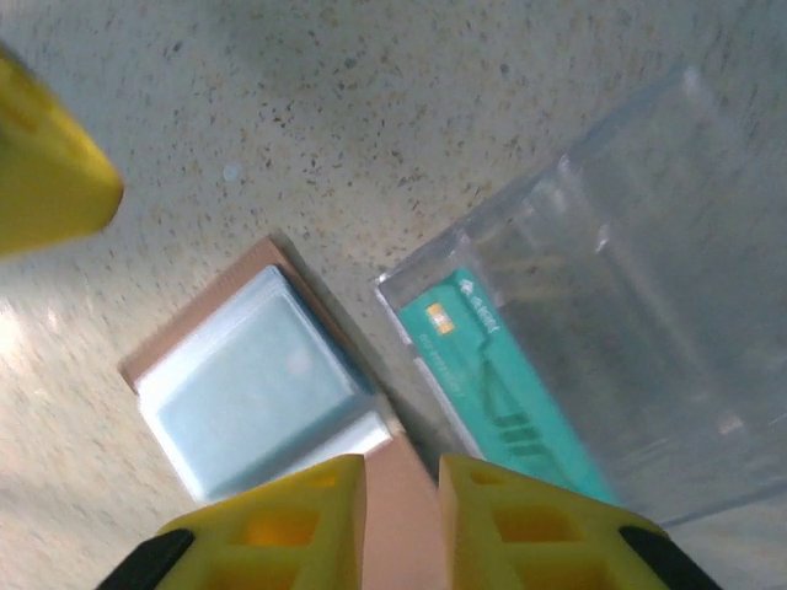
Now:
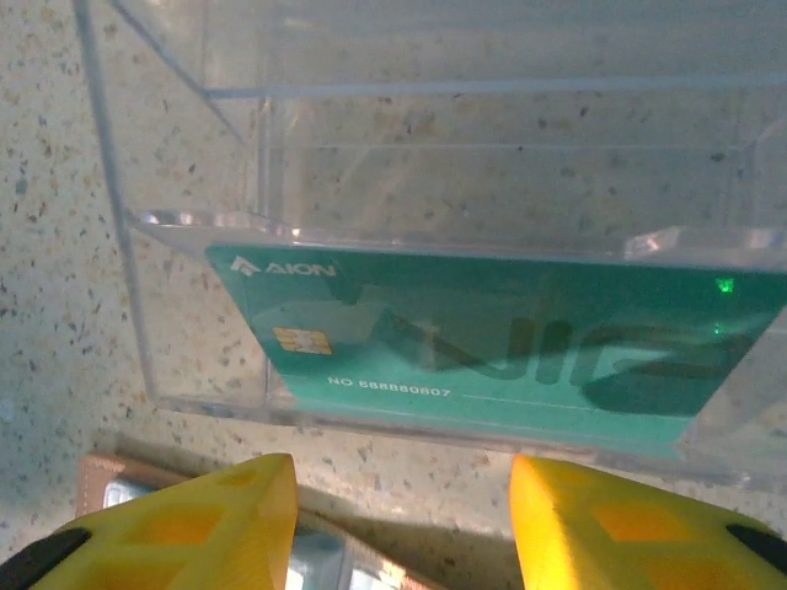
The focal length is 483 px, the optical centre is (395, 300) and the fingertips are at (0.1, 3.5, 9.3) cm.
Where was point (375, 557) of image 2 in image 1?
[391, 412]
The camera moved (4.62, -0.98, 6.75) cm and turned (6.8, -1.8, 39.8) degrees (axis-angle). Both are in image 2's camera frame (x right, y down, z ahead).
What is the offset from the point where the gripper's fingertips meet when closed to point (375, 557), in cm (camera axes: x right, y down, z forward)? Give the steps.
Match in image 1: (391, 412)
Lens distortion: small
Corrected for the turn = (391, 412) rotated by (-6.8, 1.8, -39.8) degrees = (500, 440)
Shift in x = 500 − 375 = 125 px
Pixels from centre = 500 − 395 = 105 px
Depth = (focal length × move right − pixels from centre × move ahead) / shift = (483 × 4.62 − 105 × 6.75) / 125 = (2231.46 − 708.75) / 125 = 1522.71 / 125 = 12.2 cm
Right of the camera = (x − centre x) × depth / focal length = (375 − 395) × 12.2 / 483 = -0.5 cm
Down from the camera = (y − centre y) × depth / focal length = (557 − 300) × 12.2 / 483 = 6.5 cm
From the fingertips = (right, down, depth) − fingertips = (-0.5, 6.5, 12.2) − (0.1, 3.5, 9.3) = (-0.6, 3.0, 2.9) cm
Between the fingers? no
